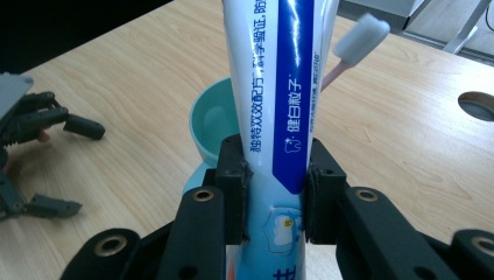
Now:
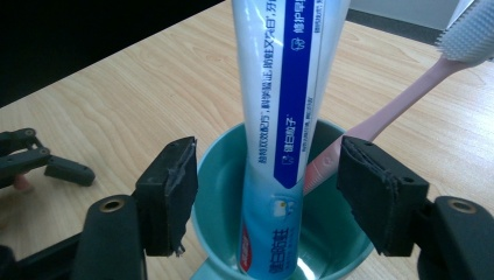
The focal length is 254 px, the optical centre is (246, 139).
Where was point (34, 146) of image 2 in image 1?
[53, 106]
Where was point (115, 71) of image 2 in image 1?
[108, 49]
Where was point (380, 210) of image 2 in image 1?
on the gripper
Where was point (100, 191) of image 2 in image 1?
[109, 144]
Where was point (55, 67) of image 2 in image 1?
[43, 46]
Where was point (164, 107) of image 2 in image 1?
[157, 79]
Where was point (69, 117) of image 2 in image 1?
[71, 88]
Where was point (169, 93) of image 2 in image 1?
[160, 68]
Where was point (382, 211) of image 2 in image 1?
on the gripper
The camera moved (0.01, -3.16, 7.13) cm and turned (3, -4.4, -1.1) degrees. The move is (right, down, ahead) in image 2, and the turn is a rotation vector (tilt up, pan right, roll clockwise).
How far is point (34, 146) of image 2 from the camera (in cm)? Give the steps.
Same point in image 1: (53, 106)
Lens distortion: small
Without the rotation = (53, 106) rotated by (-3, 4.4, 1.1) degrees = (84, 118)
Shift in x = 84 - 34 = 50 px
Pixels from centre = 84 - 246 = -162 px
Depth = (focal length × move right - pixels from centre × move ahead) / shift = (254 × 0.01 - (-162) × 7.13) / 50 = (2.54 - (-1155.06)) / 50 = 1157.6 / 50 = 23.2 cm
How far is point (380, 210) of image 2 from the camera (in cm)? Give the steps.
Same point in image 1: it moves with the camera, so can't triangulate
Depth ≈ 7.3 cm
